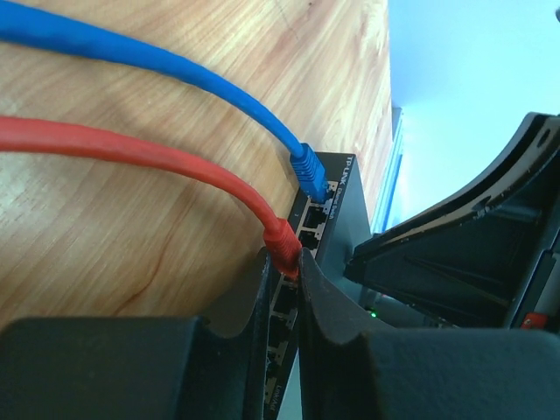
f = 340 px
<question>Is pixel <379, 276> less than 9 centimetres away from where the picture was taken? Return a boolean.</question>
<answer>False</answer>
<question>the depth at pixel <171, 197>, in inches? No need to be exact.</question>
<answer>4 inches.</answer>
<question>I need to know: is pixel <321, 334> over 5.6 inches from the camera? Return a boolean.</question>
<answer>False</answer>
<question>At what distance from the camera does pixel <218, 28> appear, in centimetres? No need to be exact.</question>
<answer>That's 11 centimetres.</answer>
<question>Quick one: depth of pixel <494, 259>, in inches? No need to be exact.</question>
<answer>Close to 6 inches.</answer>
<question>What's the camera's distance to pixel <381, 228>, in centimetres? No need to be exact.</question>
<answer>Pixel <381, 228> sits about 46 centimetres away.</answer>
